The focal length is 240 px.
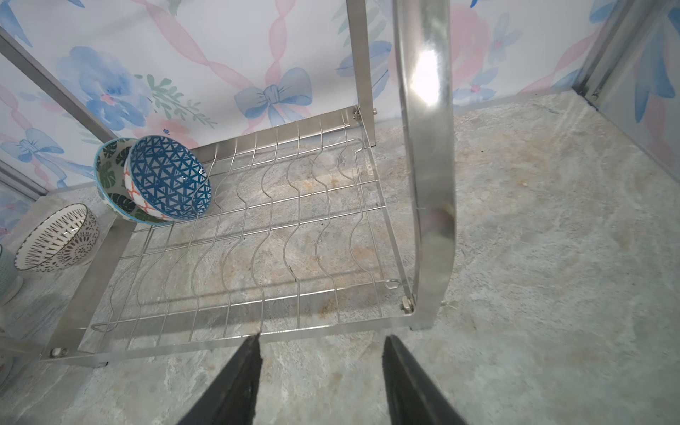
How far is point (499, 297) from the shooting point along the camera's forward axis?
0.755 ft

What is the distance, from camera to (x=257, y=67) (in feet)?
1.29

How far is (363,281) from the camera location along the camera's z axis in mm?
272

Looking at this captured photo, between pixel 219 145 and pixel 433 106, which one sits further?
pixel 219 145

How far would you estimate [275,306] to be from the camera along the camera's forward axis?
28.2cm

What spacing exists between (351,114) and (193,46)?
267 mm

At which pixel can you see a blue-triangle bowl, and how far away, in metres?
(165, 176), 0.364 metres

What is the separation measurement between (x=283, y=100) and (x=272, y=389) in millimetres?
407

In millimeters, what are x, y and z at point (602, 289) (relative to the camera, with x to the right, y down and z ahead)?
(254, 65, 215)

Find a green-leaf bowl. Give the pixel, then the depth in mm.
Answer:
(110, 173), 299 mm

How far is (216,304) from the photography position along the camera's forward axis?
0.30m

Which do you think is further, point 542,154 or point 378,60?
point 378,60

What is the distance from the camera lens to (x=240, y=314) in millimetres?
286

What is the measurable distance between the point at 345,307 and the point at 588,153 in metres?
0.35

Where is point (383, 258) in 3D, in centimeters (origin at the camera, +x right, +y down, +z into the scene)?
(7.3, 5.1, 28.2)

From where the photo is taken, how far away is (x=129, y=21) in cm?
35.2

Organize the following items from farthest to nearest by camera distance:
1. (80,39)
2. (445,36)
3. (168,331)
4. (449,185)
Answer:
(80,39), (168,331), (449,185), (445,36)

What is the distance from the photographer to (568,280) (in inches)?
8.83

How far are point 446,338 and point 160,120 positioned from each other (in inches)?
22.60
